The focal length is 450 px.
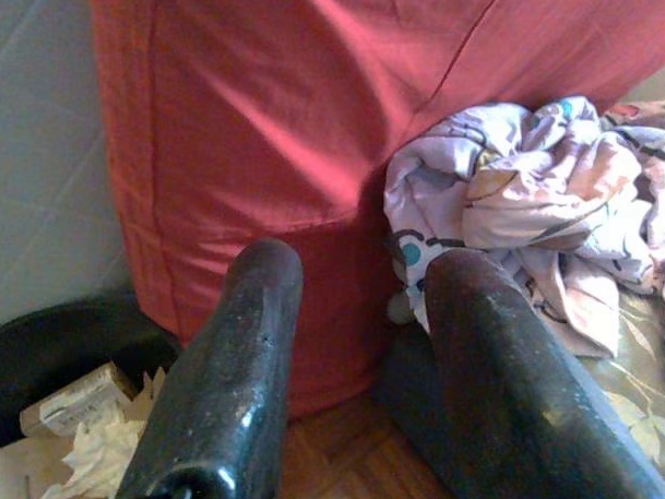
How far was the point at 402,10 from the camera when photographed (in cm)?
29.8

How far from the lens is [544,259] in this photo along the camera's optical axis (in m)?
0.462

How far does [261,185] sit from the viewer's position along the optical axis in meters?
0.386

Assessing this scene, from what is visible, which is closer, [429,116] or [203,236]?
[203,236]

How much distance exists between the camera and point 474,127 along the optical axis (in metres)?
0.528

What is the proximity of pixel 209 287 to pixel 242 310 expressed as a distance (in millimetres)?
432

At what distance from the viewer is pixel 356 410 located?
2.675ft

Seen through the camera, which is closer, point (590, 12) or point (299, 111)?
point (299, 111)

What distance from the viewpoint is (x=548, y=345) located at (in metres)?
0.063

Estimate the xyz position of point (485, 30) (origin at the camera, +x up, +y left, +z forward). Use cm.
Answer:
(19.1, -13.3, 37.7)

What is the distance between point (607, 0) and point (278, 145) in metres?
0.391

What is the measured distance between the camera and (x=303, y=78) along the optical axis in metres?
0.304

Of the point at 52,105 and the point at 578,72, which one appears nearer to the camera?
the point at 52,105

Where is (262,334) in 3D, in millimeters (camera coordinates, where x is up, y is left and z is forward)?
(-13, 10, 65)

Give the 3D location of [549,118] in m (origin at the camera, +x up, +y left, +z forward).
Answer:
(0.174, -0.287, 0.576)

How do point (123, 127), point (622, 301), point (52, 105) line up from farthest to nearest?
point (622, 301), point (52, 105), point (123, 127)

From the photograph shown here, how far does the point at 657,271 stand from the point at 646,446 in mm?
187

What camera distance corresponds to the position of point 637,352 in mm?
450

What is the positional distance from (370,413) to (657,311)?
19.75 inches

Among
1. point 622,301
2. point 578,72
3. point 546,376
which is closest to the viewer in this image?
point 546,376

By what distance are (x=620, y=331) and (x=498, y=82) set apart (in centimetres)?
31.1

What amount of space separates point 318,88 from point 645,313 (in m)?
0.424

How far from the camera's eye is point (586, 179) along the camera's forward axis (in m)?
0.459
